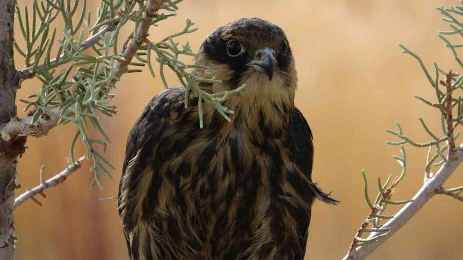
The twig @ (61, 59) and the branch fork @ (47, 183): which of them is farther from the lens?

The branch fork.

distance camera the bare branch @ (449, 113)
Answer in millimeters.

428 mm.

